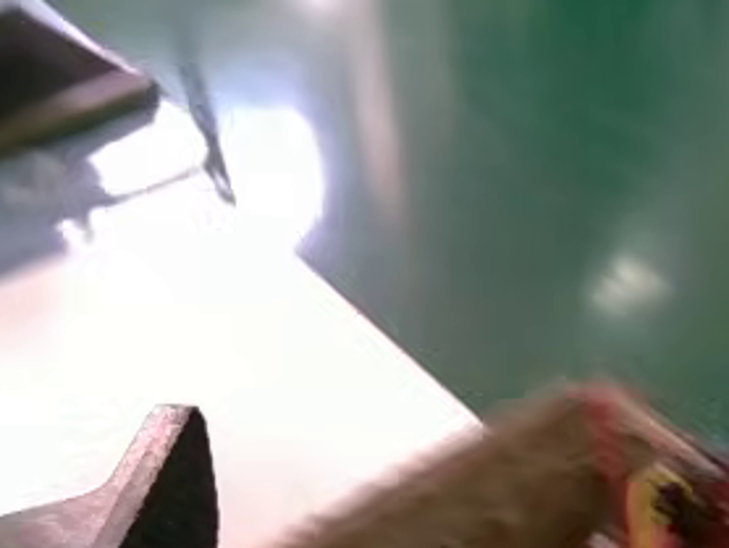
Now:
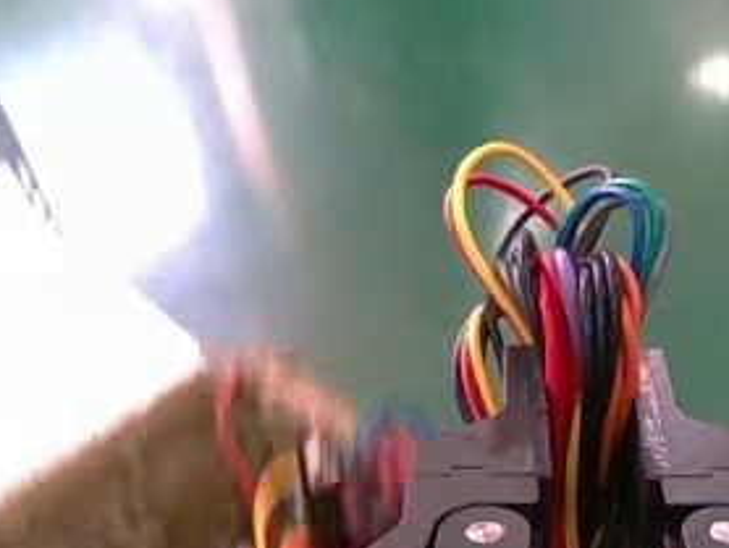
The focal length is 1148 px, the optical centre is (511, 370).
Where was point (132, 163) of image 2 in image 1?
[300, 180]
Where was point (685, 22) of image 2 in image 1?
out of view
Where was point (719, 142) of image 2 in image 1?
out of view
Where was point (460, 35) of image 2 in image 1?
[618, 94]
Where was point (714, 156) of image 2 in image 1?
out of view
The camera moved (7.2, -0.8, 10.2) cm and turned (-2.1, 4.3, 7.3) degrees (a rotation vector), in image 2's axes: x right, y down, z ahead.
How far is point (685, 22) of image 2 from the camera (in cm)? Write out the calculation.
Match in image 1: out of view, so can't triangulate
Depth by eye ≈ 237.4 cm
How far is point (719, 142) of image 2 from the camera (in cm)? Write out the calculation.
Match in image 1: out of view, so can't triangulate
Depth by eye ≈ 203.3 cm
